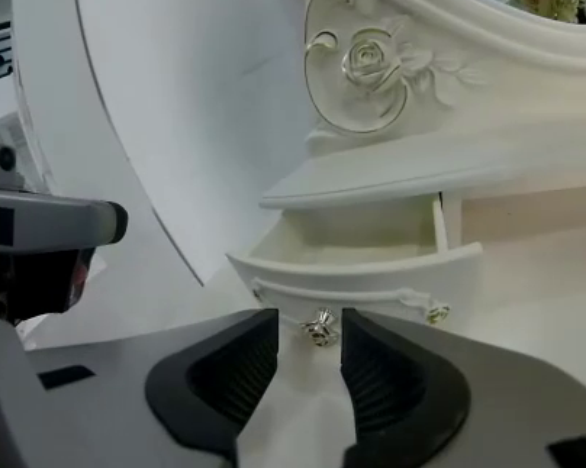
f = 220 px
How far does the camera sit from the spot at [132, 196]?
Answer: Approx. 66.9 cm.
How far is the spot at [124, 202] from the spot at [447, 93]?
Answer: Approx. 87.8 cm.
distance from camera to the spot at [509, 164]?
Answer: Approx. 9.9 cm.
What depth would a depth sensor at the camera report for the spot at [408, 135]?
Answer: Approx. 20.7 cm.
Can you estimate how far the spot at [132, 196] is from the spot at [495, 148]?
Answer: Approx. 90.2 cm.
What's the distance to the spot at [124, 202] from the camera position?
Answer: Approx. 64.6 cm.
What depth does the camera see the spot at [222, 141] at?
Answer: Approx. 38.3 cm.
